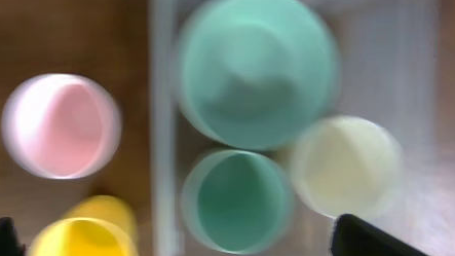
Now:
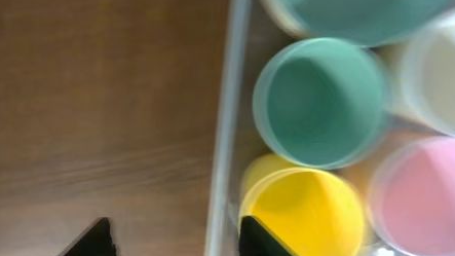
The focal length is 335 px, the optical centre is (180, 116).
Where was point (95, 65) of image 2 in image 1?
hidden
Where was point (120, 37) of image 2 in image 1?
hidden
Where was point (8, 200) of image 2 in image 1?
out of view
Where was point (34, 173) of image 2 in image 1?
out of view
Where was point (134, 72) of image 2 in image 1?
hidden
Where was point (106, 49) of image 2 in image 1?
hidden
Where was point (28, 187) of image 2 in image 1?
out of view
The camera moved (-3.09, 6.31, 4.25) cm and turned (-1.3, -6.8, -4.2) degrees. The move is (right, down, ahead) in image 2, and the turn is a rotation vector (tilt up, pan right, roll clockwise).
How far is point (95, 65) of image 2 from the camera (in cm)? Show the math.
Match in image 1: hidden, so can't triangulate
Depth: about 30.5 cm
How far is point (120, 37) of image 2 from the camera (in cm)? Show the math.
Match in image 1: hidden, so can't triangulate
Depth: about 29.9 cm
